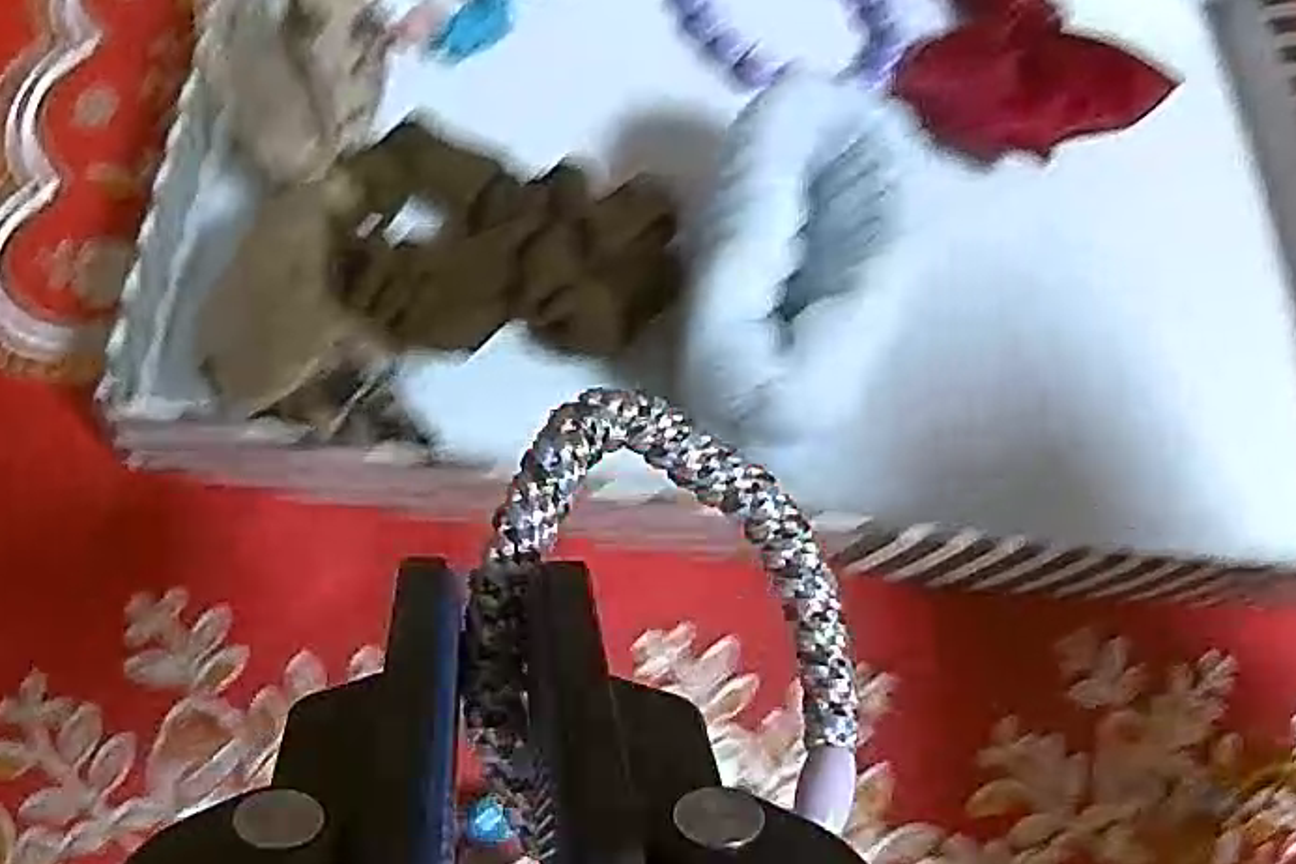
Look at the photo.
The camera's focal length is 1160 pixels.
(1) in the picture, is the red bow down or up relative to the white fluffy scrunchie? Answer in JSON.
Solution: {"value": "up"}
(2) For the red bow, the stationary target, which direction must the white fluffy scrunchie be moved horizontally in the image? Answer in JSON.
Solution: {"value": "right"}
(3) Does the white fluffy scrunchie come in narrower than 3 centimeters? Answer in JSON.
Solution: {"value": false}
